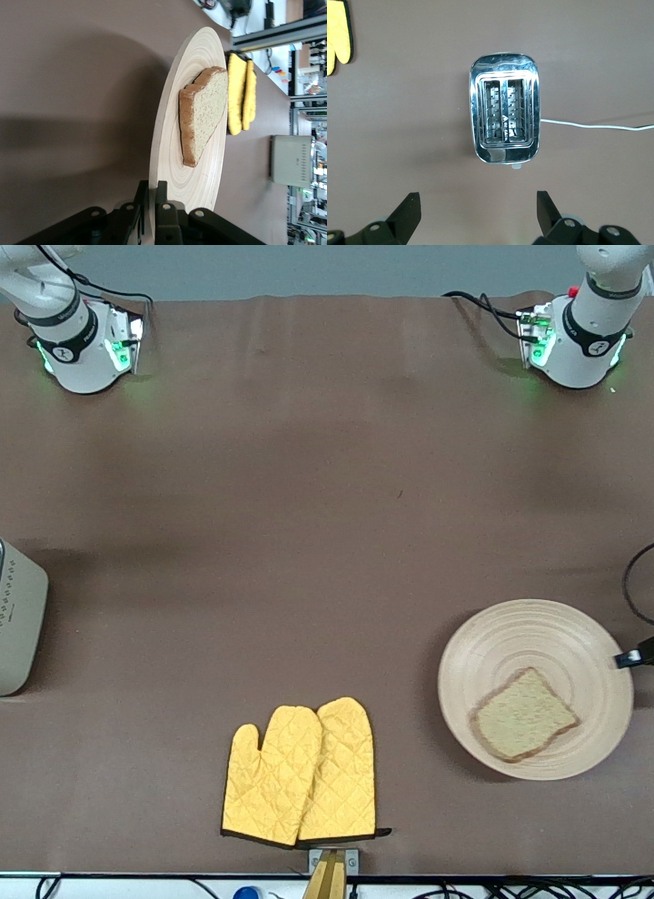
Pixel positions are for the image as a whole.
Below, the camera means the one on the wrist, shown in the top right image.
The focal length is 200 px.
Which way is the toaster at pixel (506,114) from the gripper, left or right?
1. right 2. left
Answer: 1
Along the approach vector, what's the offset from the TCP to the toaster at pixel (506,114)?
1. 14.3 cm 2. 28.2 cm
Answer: 2
